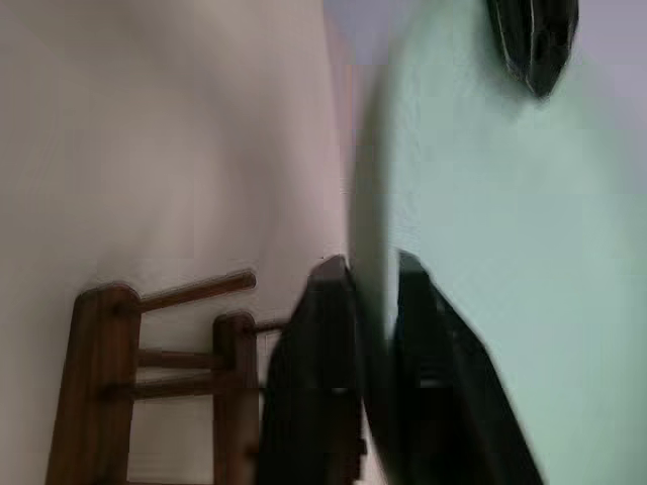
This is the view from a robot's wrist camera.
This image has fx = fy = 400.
- the depth at the surface at (452, 190)?
- 12.5 cm.
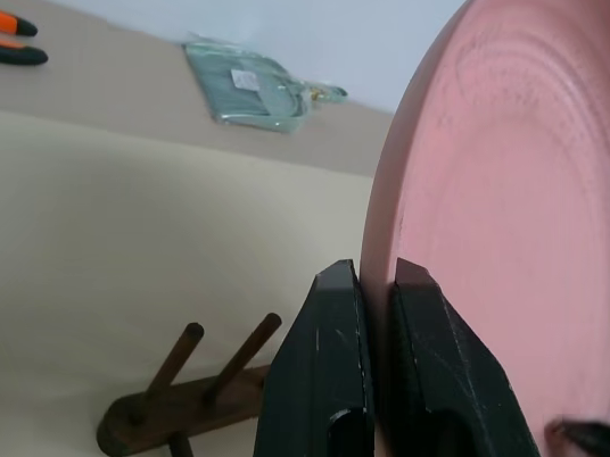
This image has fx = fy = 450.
- the depth at the surface at (437, 184)?
- 13.0 cm.
